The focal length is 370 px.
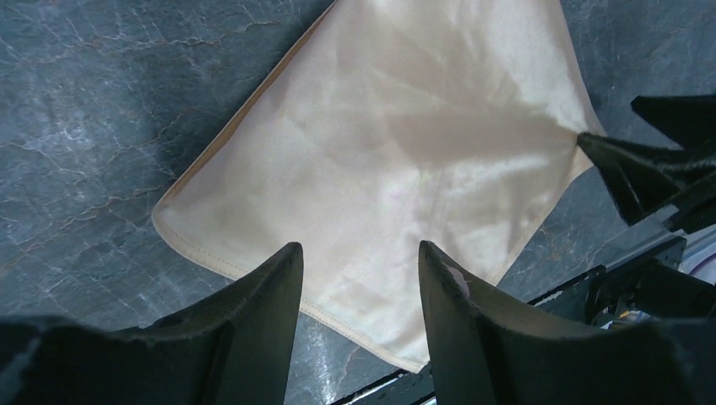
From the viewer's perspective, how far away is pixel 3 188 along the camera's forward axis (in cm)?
13.9

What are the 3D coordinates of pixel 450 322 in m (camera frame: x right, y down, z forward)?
(0.022, 0.031, 0.094)

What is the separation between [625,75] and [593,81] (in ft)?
0.147

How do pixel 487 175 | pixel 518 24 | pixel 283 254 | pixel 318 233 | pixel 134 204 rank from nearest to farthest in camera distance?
pixel 283 254
pixel 134 204
pixel 318 233
pixel 518 24
pixel 487 175

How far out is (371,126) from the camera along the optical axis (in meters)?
0.208

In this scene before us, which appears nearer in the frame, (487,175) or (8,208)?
(8,208)

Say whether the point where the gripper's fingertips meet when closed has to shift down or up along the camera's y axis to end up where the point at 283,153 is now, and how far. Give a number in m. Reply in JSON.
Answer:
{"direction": "up", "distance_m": 0.045}

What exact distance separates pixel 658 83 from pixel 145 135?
1.397ft

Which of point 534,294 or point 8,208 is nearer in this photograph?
point 8,208

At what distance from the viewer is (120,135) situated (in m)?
0.152

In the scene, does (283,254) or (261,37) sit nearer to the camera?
(283,254)

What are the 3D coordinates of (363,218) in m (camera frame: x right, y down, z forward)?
(0.000, 0.009, 0.226)

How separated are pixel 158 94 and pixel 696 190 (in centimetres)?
29.0

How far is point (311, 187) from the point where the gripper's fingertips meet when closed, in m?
0.065

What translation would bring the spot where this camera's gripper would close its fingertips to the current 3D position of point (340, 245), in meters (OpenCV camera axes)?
(-0.012, 0.007, 0.075)

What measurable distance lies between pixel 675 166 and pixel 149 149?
288 millimetres

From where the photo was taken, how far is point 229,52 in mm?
161

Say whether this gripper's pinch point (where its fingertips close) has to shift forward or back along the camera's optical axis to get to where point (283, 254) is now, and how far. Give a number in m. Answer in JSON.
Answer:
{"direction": "back", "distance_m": 0.023}

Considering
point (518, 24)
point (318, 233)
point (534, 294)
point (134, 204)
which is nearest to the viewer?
point (134, 204)

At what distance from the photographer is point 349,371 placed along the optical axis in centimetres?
26.4

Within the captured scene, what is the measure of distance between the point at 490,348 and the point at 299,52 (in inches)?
6.24

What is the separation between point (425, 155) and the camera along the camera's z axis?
23.4 cm

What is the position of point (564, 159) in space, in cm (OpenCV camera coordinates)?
(16.7, -3.6, 30.2)

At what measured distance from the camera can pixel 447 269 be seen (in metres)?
0.108

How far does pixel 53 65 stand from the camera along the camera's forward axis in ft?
0.442

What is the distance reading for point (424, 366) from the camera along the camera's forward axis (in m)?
0.305

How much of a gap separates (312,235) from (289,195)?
3.0 centimetres
